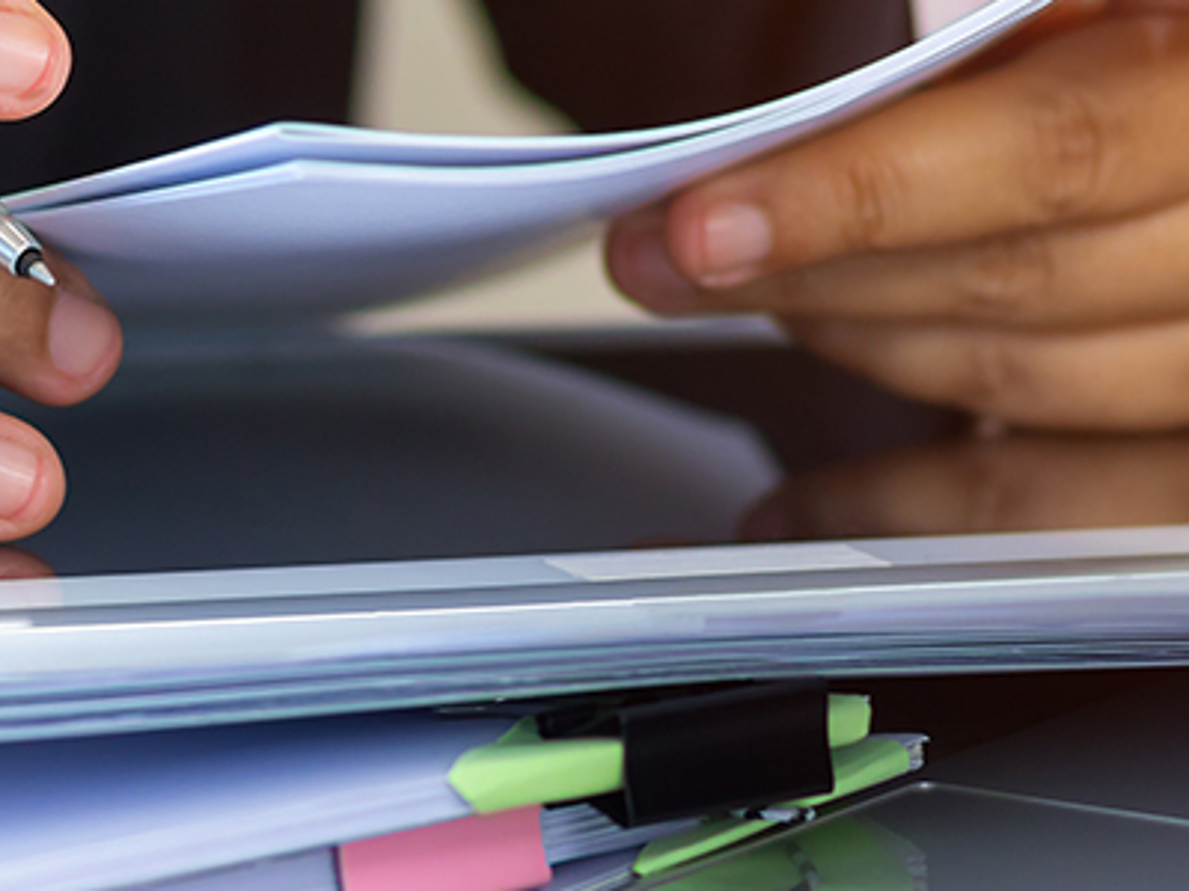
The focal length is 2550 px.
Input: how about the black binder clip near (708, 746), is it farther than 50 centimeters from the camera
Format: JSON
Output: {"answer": false}
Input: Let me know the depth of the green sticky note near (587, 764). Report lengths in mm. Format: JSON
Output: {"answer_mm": 228}
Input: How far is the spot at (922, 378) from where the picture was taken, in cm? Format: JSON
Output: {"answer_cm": 40.4}
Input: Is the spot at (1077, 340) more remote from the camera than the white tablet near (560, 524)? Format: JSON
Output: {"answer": true}
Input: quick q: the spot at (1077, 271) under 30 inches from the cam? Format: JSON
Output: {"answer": true}
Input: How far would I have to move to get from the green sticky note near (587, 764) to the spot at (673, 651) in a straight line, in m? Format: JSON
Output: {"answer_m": 0.013}
